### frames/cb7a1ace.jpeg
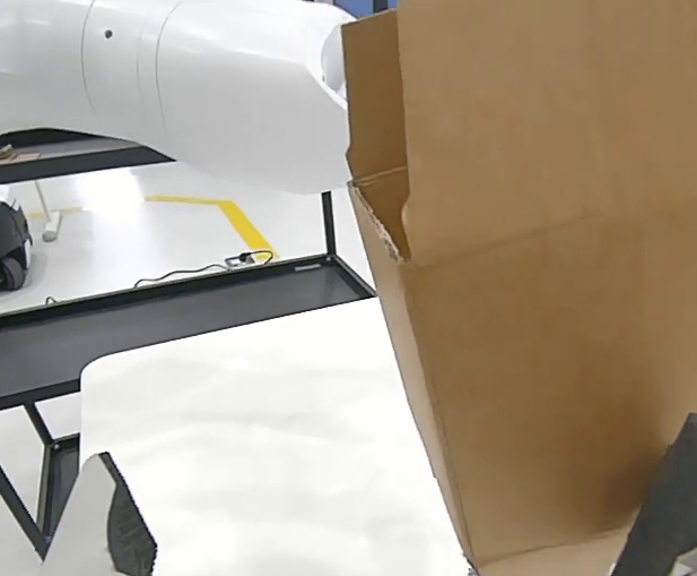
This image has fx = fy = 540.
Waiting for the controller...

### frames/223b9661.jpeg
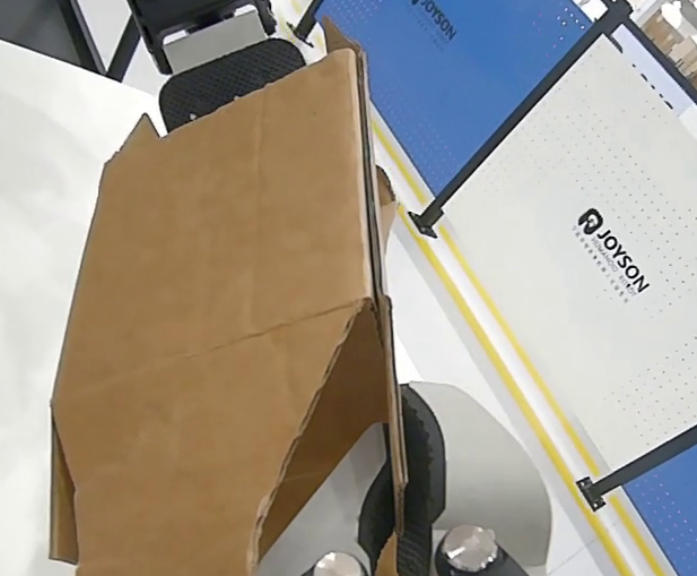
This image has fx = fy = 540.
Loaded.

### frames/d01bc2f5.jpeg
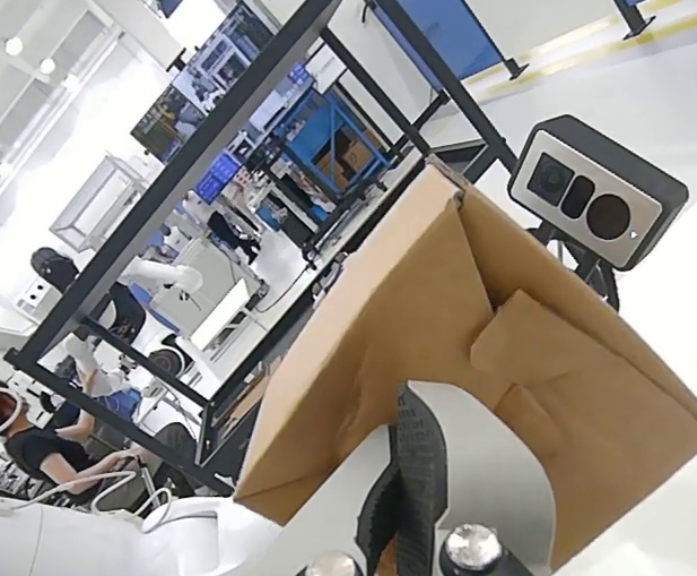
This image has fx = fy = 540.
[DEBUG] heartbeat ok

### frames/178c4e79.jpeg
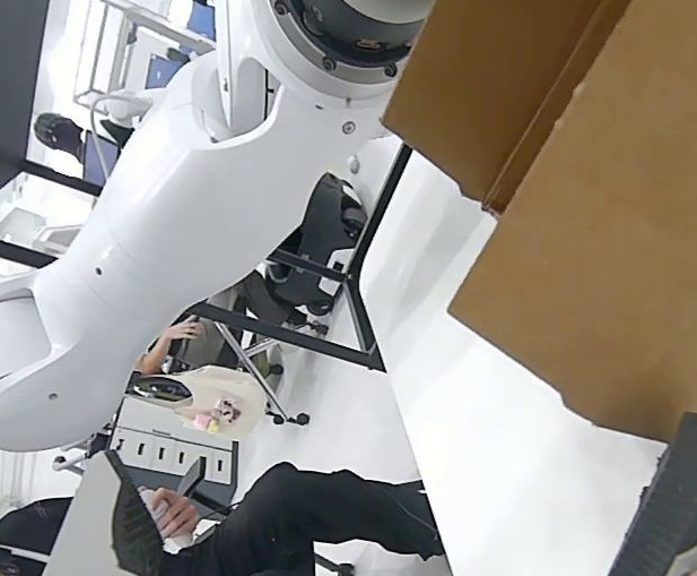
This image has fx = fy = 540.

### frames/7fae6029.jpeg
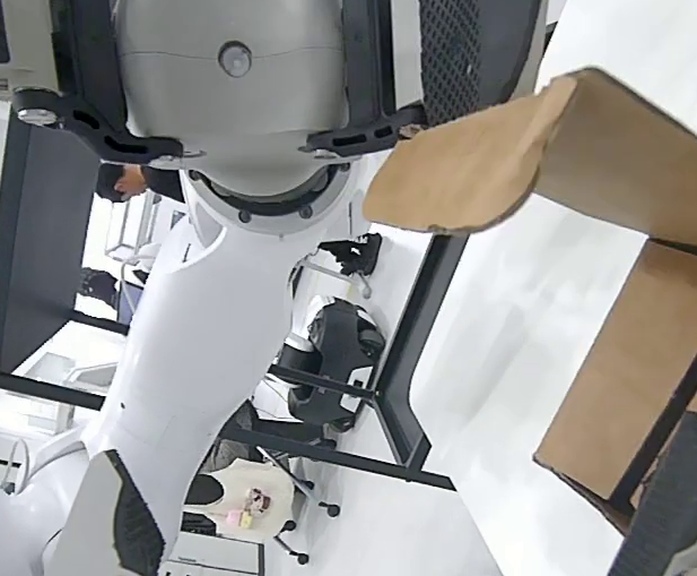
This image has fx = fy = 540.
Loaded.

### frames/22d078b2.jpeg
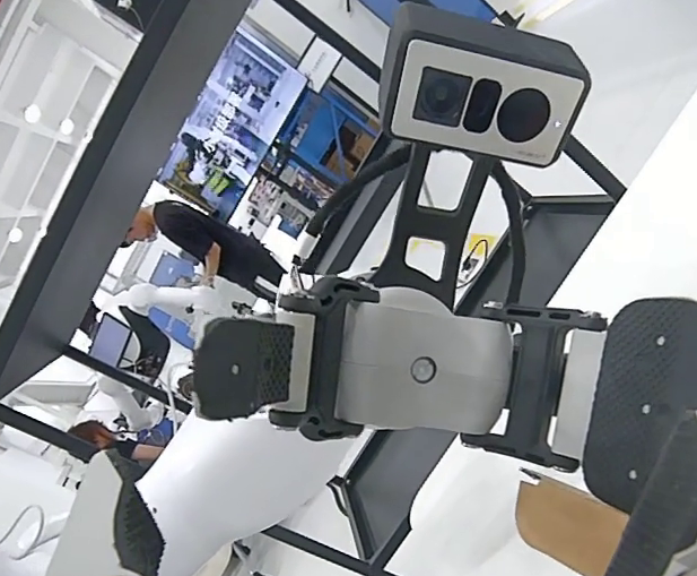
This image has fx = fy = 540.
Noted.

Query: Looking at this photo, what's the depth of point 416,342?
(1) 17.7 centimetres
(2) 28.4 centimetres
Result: (1) 17.7 centimetres
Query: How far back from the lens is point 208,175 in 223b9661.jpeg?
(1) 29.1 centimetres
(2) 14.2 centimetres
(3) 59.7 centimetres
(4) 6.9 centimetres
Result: (2) 14.2 centimetres
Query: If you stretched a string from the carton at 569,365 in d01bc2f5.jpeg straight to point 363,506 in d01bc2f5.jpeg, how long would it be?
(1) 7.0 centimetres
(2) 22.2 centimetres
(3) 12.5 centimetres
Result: (1) 7.0 centimetres
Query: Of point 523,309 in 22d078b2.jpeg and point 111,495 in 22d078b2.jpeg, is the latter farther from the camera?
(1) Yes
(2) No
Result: (2) No
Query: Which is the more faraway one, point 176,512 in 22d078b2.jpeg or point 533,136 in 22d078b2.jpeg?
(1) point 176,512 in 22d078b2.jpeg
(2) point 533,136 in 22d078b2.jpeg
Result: (1) point 176,512 in 22d078b2.jpeg
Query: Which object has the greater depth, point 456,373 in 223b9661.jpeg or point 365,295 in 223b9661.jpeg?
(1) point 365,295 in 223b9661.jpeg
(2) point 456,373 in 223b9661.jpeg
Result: (2) point 456,373 in 223b9661.jpeg
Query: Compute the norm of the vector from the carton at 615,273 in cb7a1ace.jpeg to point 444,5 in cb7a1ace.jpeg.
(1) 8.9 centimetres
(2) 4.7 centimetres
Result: (2) 4.7 centimetres
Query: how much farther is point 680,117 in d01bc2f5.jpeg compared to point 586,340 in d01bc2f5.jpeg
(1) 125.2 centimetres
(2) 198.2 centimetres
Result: (2) 198.2 centimetres
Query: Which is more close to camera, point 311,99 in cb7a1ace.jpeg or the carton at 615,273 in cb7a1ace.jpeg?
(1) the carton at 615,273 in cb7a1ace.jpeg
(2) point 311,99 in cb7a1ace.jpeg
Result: (1) the carton at 615,273 in cb7a1ace.jpeg
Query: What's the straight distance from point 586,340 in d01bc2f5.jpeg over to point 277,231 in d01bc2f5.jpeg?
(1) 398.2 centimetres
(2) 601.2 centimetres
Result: (1) 398.2 centimetres
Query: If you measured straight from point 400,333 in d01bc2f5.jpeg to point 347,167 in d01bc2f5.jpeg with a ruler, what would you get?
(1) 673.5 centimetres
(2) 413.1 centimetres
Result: (2) 413.1 centimetres
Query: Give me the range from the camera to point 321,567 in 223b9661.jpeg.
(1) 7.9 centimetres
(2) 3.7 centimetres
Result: (1) 7.9 centimetres
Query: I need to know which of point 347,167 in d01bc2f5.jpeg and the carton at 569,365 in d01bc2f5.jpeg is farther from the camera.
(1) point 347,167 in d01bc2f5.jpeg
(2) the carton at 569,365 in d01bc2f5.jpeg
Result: (1) point 347,167 in d01bc2f5.jpeg
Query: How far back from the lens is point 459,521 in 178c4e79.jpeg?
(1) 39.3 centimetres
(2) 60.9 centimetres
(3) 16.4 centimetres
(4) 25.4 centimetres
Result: (4) 25.4 centimetres
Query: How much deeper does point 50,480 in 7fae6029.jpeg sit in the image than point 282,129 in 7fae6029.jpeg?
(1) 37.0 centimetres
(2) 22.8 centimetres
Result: (2) 22.8 centimetres
